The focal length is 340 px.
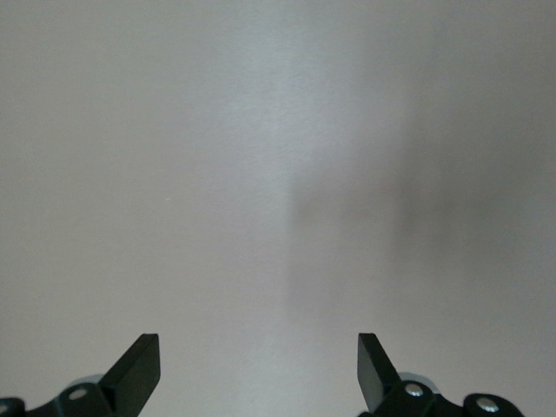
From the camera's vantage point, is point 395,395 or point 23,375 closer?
point 395,395

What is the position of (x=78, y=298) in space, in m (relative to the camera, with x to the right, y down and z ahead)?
(-0.221, 0.094, 0.366)

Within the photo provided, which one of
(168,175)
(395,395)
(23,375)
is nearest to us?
(395,395)

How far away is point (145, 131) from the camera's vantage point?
12.02 inches

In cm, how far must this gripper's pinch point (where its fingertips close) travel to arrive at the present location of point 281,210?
15.0

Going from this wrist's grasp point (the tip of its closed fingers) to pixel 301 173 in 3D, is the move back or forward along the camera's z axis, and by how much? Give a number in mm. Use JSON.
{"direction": "forward", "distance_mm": 124}

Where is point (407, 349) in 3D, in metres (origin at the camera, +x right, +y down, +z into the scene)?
(0.116, 0.127, 0.309)

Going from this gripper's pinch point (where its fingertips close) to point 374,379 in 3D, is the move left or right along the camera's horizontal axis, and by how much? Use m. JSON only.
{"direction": "right", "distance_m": 0.044}

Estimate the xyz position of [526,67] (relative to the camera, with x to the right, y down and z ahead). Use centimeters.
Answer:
(17.6, -10.4, 24.0)

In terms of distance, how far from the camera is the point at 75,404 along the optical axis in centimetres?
9.9

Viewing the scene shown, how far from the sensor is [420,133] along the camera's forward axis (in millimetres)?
263

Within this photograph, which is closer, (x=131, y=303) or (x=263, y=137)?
(x=263, y=137)

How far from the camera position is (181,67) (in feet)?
0.94

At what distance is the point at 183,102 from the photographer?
0.29 meters

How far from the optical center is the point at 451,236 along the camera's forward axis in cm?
27.8

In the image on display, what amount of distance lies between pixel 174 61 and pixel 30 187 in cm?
20.3

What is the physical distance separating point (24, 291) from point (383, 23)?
451 millimetres

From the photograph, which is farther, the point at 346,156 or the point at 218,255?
the point at 218,255

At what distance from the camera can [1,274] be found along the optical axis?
0.38 meters

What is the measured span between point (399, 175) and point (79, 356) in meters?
0.40

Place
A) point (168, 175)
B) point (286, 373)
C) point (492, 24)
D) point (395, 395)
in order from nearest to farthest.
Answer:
point (395, 395), point (492, 24), point (168, 175), point (286, 373)

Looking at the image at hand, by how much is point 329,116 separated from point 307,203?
7.5 centimetres

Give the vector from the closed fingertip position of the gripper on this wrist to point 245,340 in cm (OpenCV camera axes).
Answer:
(-2.5, 6.8, 17.5)

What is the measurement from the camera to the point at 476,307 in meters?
0.29

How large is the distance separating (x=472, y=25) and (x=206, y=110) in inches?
8.39

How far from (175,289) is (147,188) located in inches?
4.12

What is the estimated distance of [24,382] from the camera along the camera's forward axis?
411 mm
